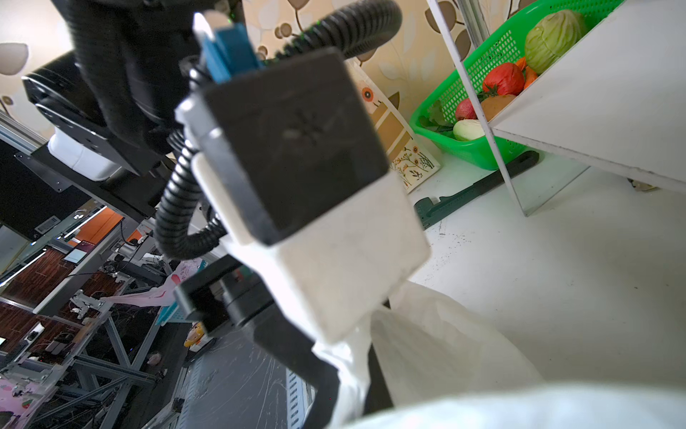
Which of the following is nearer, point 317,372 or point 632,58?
point 317,372

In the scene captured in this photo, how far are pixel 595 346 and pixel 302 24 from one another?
0.75 meters

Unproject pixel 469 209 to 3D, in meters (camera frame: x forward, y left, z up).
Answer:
(0.430, -0.210, -0.002)

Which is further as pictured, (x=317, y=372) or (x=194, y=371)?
(x=194, y=371)

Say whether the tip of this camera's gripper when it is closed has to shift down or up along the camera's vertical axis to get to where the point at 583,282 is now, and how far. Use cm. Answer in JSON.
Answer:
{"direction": "down", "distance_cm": 2.9}

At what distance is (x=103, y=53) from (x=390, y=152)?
0.47 meters

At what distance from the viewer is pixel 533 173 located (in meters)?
0.39

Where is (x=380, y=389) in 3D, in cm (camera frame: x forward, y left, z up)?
(6.8, -0.8, -4.8)

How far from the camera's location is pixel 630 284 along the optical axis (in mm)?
247

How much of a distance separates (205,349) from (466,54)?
45.75 inches

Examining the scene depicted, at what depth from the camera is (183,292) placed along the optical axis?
104 millimetres

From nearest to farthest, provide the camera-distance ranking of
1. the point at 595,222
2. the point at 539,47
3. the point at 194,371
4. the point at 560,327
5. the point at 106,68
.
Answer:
the point at 106,68
the point at 560,327
the point at 595,222
the point at 539,47
the point at 194,371

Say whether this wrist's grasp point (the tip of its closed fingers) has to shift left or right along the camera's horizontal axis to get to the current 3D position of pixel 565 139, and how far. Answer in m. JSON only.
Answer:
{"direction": "right", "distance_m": 0.186}

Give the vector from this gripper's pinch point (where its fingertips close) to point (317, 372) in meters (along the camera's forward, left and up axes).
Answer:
(0.011, 0.014, -0.017)

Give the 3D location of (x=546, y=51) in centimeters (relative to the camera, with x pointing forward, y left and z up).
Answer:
(43.3, -35.1, 26.6)

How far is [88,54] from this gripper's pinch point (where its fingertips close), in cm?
13.8

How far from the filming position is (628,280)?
250 millimetres

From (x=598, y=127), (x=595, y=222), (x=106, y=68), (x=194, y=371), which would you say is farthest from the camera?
(x=194, y=371)

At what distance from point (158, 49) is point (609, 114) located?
303mm

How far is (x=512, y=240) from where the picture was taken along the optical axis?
35.1 cm

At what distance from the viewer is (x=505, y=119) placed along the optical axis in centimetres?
27.1

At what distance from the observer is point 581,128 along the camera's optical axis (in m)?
0.20

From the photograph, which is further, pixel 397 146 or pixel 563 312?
pixel 397 146

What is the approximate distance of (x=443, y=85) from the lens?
1.864 ft

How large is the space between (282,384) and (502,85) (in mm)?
703

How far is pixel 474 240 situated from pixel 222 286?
0.38 meters

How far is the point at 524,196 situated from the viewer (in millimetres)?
379
